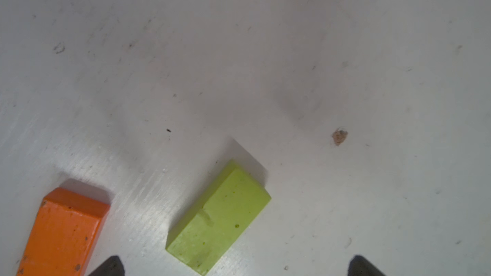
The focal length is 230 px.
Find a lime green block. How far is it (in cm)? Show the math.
Location: (233, 200)
Edges: (181, 261), (252, 178)
Size in pixels = √((252 - 181)² + (261 - 178)²) = 109 px
True size ≈ 6.2 cm
Distance from the camera = focal length × true size / size in pixels = 230 × 6.2 / 109 = 13.1 cm
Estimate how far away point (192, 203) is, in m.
0.142
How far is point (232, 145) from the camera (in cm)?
14.0
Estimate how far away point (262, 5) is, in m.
0.129
